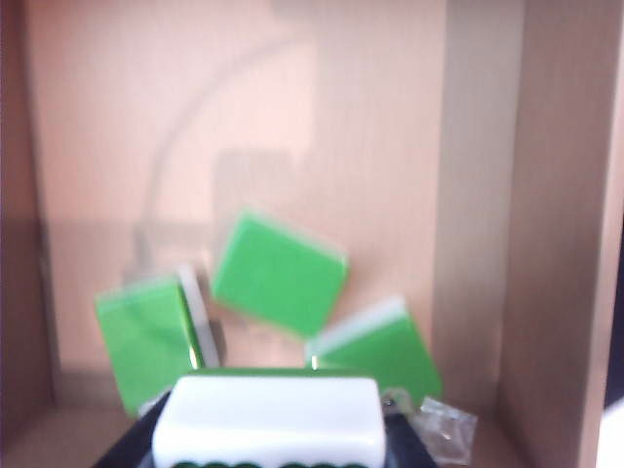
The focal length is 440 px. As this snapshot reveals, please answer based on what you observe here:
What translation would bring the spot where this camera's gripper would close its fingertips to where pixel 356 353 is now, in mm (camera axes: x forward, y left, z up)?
(67, -22, -5)

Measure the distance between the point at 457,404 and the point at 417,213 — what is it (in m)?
0.082

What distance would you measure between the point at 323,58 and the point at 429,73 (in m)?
0.041

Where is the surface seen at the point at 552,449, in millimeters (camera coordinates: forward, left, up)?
(141, -74, -68)

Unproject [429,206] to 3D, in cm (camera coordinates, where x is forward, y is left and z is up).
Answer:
(17.6, -4.3, 1.2)

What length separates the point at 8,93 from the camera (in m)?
0.162

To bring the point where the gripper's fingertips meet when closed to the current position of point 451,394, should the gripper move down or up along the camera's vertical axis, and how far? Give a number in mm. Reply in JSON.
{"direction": "down", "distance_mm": 28}

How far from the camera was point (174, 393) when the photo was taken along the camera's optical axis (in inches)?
3.59

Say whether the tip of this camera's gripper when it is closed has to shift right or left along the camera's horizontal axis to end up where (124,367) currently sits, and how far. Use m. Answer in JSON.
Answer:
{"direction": "left", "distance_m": 0.063}

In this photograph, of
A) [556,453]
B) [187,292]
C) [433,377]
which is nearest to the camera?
[556,453]

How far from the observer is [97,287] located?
18.4cm

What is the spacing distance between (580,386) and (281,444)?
3.67 inches

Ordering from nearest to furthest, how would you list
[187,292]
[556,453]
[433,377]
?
[556,453], [433,377], [187,292]

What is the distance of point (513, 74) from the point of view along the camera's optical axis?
169mm

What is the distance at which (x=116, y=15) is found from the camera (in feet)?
0.553

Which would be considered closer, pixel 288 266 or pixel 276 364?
pixel 288 266

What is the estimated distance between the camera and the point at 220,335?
0.184 metres

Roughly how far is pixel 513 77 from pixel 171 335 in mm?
160

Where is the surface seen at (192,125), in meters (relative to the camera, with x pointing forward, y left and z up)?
(0.174, 0.050, 0.043)

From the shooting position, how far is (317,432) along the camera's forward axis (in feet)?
0.271

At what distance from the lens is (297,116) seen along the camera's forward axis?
6.78 inches

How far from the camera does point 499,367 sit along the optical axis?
0.602 feet

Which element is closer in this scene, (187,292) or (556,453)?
(556,453)

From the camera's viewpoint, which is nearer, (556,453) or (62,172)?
(556,453)

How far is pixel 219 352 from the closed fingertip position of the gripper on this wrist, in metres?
0.097

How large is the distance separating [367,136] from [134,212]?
0.321 ft

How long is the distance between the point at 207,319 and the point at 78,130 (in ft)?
0.297
